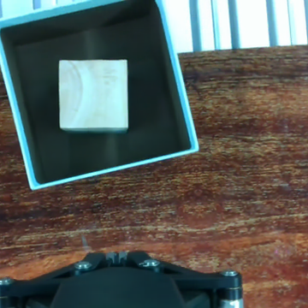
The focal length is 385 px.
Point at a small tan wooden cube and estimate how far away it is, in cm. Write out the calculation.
Location: (92, 94)
Endpoints: (93, 60), (93, 130)
Apparent size = 130 − 60 = 70 px
Actual size ≈ 6.1 cm
Depth = focal length × actual size / apparent size = 385 × 6.1 / 70 = 33.5 cm
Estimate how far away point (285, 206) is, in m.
0.40
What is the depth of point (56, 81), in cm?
39.4
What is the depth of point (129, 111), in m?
0.40
